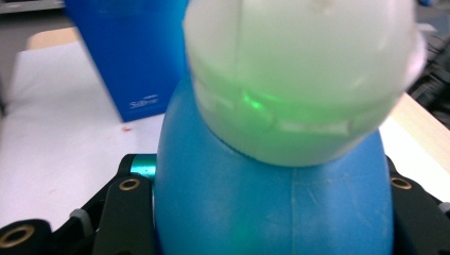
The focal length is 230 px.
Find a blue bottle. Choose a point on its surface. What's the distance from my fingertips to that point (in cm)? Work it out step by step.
Where the fingertips would meet: pixel (243, 140), depth ≈ 11.2 cm
Blue bottle: pixel (239, 205), depth ≈ 6.0 cm
Forward = object depth - fingertip depth = 6.0 - 11.2 = -5.2 cm
Right of the fingertips ≈ -0.5 cm
Down from the fingertips ≈ 1.4 cm
Distance = √(forward² + right² + down²) = √((-5.2)² + (-0.5)² + 1.4²) = 5.4 cm
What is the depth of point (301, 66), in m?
0.063
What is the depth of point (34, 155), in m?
0.269
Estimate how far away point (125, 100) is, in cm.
27.2
